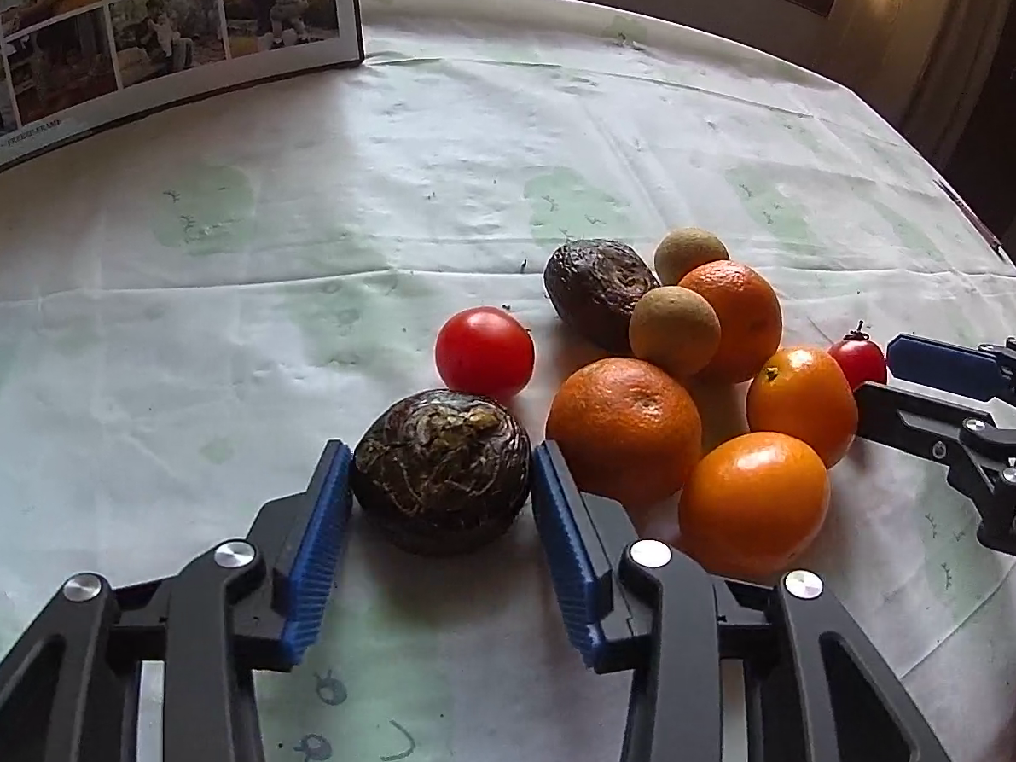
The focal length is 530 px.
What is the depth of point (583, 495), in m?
0.10
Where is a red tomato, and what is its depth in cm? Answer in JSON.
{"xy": [484, 352], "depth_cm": 13.4}
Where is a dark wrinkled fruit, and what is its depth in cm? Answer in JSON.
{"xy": [442, 470], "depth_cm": 10.9}
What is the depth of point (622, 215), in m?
0.21
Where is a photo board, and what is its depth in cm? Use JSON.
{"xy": [129, 22], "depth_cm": 21.7}
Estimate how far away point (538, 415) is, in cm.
14.6
